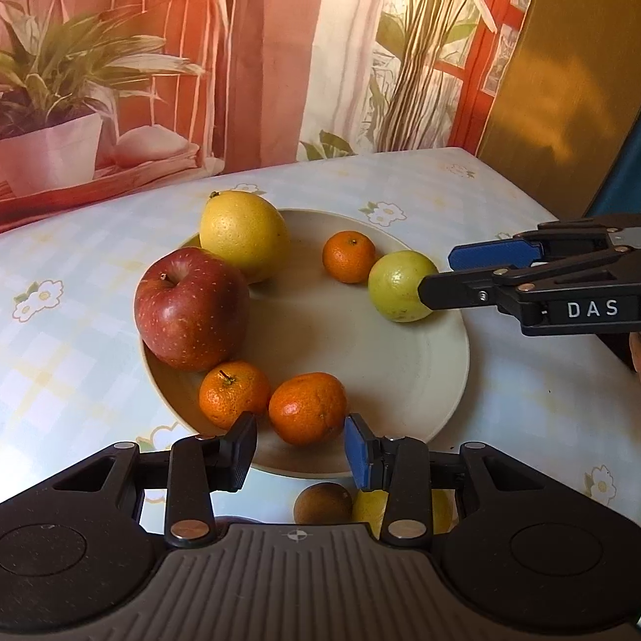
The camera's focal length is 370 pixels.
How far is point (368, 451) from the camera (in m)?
0.108
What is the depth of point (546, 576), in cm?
4.0
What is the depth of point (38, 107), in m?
0.260
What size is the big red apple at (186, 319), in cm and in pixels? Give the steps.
Real size ≈ 5.6 cm
Opposite edges: (165, 362), (217, 258)
Apparent size = √((217 − 165)² + (362 − 258)²) = 116 px
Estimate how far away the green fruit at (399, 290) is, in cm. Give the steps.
Real size ≈ 4.5 cm
Opposite edges: (395, 321), (406, 250)
Apparent size = √((406 − 395)² + (321 − 250)²) = 72 px
Distance from the camera = focal length × real size / apparent size = 370 × 4.5 / 72 = 23.1 cm
